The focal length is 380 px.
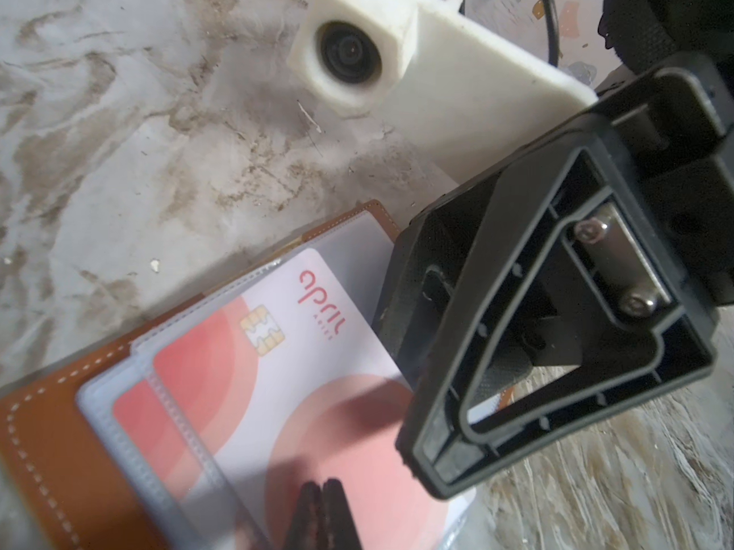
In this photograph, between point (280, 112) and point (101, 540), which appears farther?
point (280, 112)

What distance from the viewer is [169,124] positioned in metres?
0.139

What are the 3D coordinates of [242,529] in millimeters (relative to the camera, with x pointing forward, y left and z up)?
(86, 30, -56)

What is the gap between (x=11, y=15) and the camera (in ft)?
0.397

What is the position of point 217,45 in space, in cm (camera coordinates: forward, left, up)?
(17.4, 7.0, 9.9)

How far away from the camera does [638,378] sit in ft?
0.327

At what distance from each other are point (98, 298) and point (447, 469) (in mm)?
99

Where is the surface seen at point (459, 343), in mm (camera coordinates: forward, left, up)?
(84, -19, -14)

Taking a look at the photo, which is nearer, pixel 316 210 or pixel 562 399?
pixel 562 399

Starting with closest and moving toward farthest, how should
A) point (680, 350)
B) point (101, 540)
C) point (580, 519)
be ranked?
point (101, 540), point (680, 350), point (580, 519)

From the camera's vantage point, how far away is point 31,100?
0.112 meters

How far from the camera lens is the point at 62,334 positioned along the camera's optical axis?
0.091 metres

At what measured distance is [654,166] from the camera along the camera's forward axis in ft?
0.350

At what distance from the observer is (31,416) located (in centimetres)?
7.7

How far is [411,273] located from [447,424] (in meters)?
0.057

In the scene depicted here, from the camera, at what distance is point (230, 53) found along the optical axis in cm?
17.7

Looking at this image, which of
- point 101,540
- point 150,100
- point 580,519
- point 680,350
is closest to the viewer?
point 101,540

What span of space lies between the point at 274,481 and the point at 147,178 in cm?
10.0

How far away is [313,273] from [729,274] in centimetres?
10.6

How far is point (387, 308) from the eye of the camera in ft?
0.407

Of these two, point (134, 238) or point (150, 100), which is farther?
point (150, 100)

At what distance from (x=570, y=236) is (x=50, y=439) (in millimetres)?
130

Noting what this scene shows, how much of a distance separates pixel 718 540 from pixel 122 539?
30.5 cm
